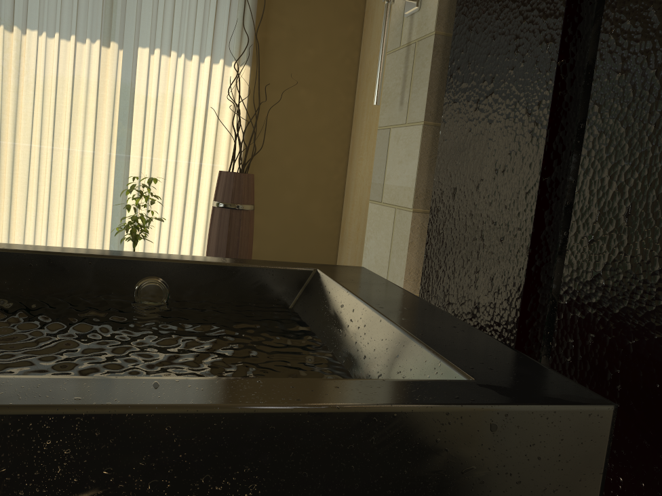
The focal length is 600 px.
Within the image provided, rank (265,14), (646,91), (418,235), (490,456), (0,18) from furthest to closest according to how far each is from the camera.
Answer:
(265,14) → (0,18) → (418,235) → (646,91) → (490,456)

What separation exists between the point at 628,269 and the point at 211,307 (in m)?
1.00

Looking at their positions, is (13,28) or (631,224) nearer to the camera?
(631,224)

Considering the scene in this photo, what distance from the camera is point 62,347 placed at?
115cm

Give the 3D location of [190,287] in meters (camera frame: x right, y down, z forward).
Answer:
(-0.38, 0.11, 1.61)

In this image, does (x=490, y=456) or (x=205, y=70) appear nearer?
(x=490, y=456)

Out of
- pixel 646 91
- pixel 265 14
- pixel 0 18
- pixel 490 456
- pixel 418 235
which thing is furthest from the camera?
pixel 265 14

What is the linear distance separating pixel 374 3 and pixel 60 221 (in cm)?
231

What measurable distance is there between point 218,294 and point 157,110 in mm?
2269

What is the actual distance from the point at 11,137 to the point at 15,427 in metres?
3.25

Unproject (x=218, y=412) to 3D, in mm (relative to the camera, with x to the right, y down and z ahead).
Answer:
(-125, 183, 669)

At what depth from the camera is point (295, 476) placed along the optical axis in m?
0.71

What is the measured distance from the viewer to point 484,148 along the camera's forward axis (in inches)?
68.2

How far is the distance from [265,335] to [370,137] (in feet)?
7.92

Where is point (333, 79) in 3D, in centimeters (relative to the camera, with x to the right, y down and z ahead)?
(2, -109, 387)

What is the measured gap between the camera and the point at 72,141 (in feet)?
11.3

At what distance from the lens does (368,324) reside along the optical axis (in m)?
1.24

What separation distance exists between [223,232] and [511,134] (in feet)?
5.82

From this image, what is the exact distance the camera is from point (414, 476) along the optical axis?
0.75m

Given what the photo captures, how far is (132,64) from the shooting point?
3487 millimetres

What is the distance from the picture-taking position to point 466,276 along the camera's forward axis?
70.2 inches

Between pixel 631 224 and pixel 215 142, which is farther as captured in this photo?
pixel 215 142

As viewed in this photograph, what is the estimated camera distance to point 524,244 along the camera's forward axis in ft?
4.98
